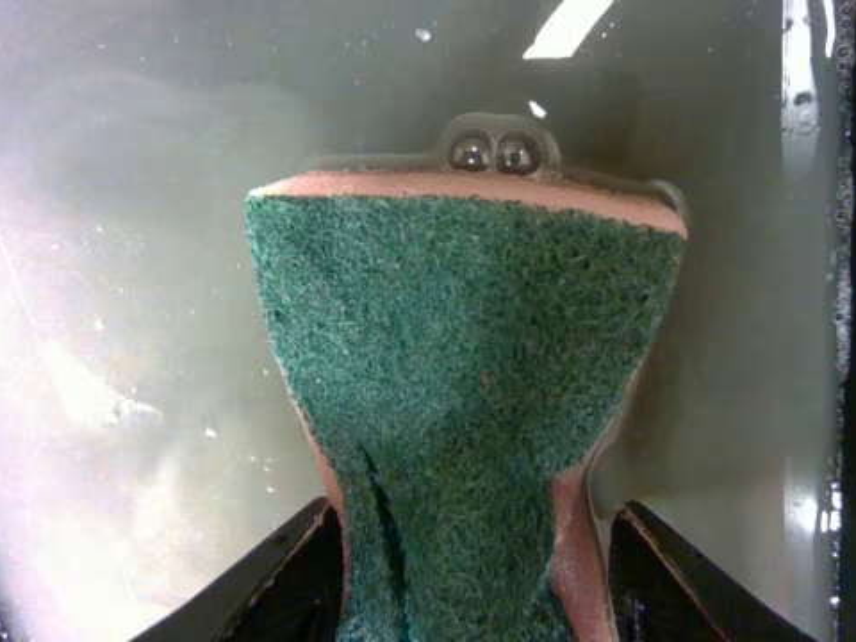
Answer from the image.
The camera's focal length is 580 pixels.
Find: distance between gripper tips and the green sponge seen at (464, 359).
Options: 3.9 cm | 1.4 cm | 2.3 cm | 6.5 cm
3.9 cm
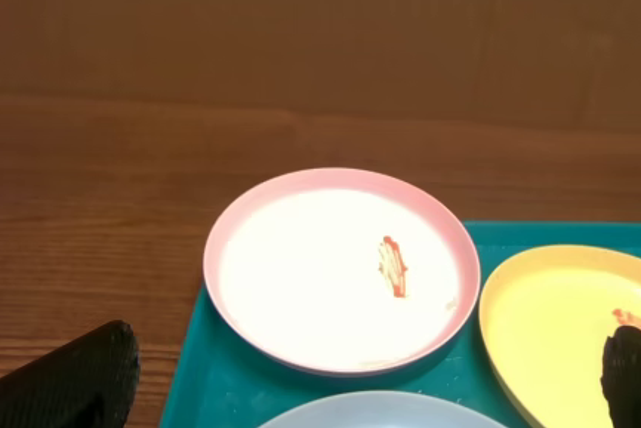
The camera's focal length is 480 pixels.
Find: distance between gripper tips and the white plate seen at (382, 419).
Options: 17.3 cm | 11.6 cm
17.3 cm
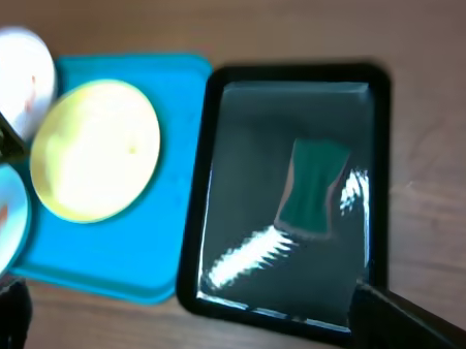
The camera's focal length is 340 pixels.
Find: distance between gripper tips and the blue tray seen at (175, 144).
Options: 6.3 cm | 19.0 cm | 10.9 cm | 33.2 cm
33.2 cm
